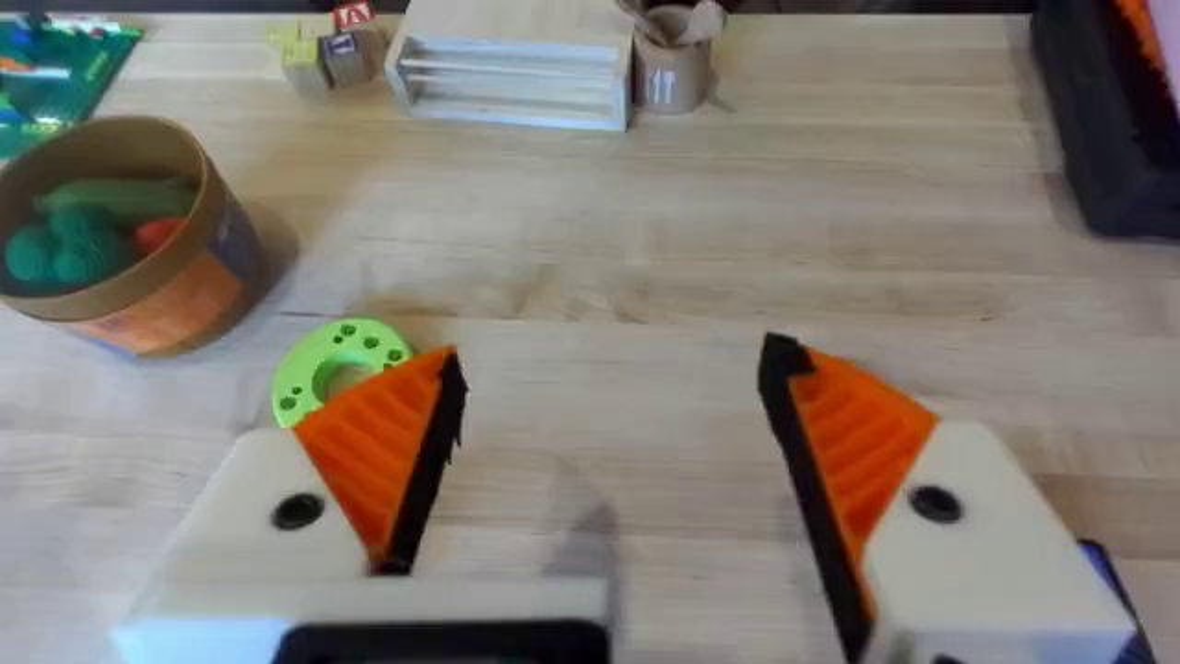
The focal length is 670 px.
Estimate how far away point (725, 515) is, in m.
0.397
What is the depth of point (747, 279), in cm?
47.5
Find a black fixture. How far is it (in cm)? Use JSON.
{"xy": [1107, 111], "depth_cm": 46.6}
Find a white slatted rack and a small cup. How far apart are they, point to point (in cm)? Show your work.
White slatted rack: at (507, 83), depth ≈ 54.0 cm
Small cup: at (668, 54), depth ≈ 50.8 cm
Gap in the image plane ≈ 12.6 cm
Depth gap = 54.0 − 50.8 = 3.2 cm
Total distance = √(gap in the image plane² + depth gap²) = √(12.6² + 3.2²) = 13.0 cm
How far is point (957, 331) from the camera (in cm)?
45.2
